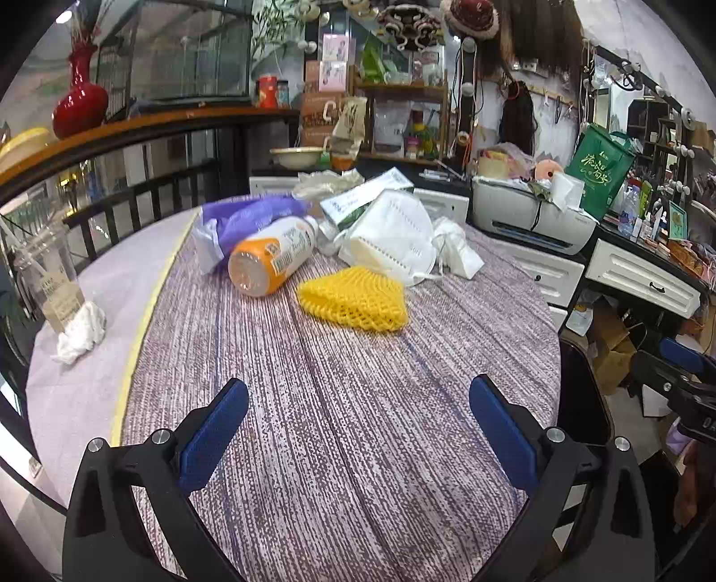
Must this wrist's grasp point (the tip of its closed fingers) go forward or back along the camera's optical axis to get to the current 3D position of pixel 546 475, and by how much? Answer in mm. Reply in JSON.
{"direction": "back", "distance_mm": 83}

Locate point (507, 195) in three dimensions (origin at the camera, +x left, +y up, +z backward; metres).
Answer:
(-0.419, 0.296, -0.655)

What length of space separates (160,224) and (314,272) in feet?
1.552

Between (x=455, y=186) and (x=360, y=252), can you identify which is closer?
(x=360, y=252)

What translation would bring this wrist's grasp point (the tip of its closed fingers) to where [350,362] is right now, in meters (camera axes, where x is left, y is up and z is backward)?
(0.007, -0.014, -0.082)

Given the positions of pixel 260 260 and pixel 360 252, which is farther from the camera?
pixel 360 252

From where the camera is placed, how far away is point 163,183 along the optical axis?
1051mm

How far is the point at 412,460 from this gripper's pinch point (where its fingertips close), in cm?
7.2

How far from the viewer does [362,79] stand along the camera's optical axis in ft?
2.531

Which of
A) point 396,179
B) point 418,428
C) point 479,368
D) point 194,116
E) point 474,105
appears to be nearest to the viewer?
point 418,428

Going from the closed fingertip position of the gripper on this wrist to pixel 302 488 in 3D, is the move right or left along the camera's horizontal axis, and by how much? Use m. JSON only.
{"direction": "left", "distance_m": 0.032}

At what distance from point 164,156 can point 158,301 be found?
1.302 m

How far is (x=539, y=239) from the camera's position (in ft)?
2.300

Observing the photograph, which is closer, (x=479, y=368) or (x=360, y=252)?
(x=479, y=368)

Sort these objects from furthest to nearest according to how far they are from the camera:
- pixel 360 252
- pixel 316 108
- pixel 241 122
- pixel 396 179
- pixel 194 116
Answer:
pixel 241 122
pixel 316 108
pixel 194 116
pixel 396 179
pixel 360 252

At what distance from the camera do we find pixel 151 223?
42.50 inches

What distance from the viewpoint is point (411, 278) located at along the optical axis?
30.8 centimetres

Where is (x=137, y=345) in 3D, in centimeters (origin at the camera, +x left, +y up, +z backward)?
(21.7, -4.4, -20.1)

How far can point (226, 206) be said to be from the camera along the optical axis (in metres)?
0.274

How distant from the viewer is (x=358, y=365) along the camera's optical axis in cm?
21.0

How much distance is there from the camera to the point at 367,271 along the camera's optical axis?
0.297 m

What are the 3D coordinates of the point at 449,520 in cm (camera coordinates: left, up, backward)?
(-5.0, -12.1, -11.0)

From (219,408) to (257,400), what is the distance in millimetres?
99

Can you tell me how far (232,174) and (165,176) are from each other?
1.307 feet

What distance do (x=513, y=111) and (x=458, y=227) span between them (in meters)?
0.911

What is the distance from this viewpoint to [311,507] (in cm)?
11.7

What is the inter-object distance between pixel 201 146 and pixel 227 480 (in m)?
1.687
